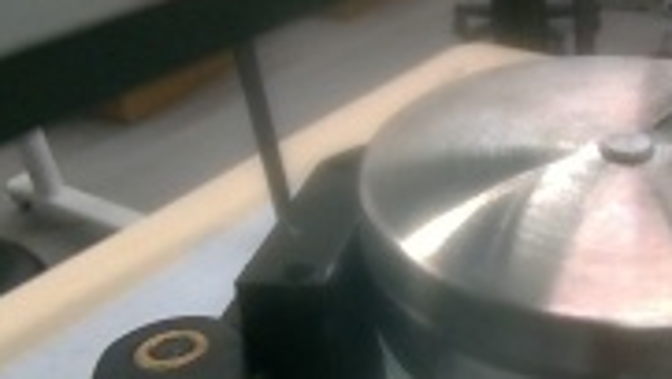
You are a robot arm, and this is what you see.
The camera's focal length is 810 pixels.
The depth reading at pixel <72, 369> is 42.1 cm.
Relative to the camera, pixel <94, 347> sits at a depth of 43.2 cm.
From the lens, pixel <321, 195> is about 9.0 cm away.
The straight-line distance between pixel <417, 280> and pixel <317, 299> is 1.0 cm.
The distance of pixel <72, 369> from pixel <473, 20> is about 228.4 cm.
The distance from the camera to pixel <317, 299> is 7.4 cm.
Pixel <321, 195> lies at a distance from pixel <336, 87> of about 226.3 cm.
